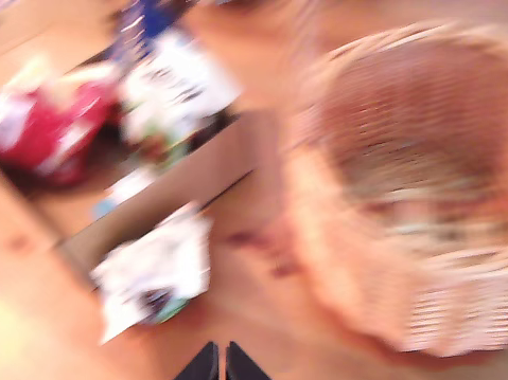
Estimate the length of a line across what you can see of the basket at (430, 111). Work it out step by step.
Real size ≈ 22.0 cm
Edges: (416, 25), (416, 349)
Size in pixels = 349 − 25 = 324 px
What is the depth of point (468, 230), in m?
0.37
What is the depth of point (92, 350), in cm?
37.2
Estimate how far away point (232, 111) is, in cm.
41.9
